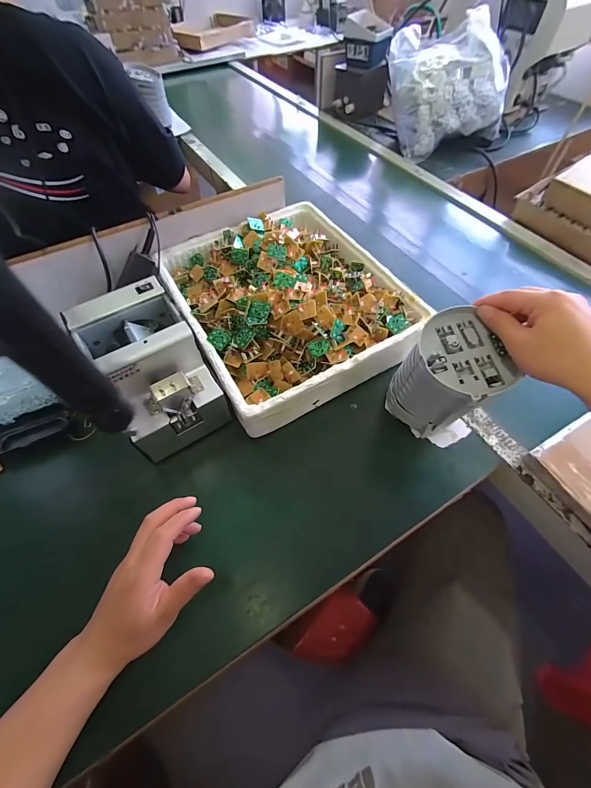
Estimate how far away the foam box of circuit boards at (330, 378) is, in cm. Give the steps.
Opposite edges: (234, 415), (433, 309)
True size ≈ 36.7 cm
Apparent size = √((433 − 234)² + (415 − 309)²) = 225 px
Focal length ≈ 330 px
Distance = focal length × true size ÷ apparent size = 330 × 36.7 ÷ 225 = 53.8 cm
